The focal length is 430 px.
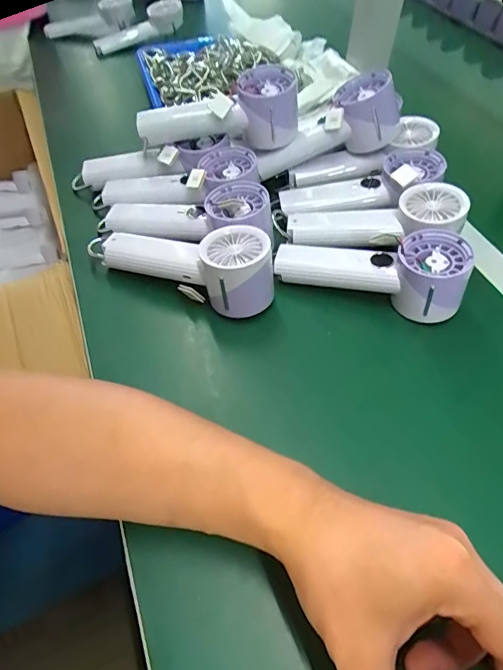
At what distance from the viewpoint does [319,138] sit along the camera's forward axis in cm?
48.6

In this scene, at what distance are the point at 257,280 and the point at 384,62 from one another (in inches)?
14.83

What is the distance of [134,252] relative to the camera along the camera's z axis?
1.388ft

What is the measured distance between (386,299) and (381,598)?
0.935 feet

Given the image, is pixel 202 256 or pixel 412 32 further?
pixel 412 32

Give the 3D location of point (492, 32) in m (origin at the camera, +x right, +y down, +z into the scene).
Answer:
(0.468, -0.589, 0.836)

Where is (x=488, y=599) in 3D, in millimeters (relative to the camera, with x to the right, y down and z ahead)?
(107, 119, 193)

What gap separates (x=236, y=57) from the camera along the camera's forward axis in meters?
0.614

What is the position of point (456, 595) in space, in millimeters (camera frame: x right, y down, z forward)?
(93, 117, 194)

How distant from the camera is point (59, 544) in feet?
2.983

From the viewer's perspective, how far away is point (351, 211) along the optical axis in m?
0.462

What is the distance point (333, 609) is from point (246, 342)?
9.65 inches

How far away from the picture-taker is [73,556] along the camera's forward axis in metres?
0.919

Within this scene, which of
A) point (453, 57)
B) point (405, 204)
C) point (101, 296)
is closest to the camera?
point (405, 204)

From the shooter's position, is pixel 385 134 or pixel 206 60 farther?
pixel 206 60

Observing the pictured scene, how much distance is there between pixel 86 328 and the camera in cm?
47.8

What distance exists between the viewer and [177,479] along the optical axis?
0.249 metres

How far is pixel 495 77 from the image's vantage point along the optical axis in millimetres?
858

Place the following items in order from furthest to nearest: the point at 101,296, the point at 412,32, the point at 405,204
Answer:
the point at 412,32, the point at 101,296, the point at 405,204

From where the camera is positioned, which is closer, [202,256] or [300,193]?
[202,256]

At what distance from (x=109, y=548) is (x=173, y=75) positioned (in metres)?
0.922

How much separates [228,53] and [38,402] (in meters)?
0.575

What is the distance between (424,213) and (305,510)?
312 mm
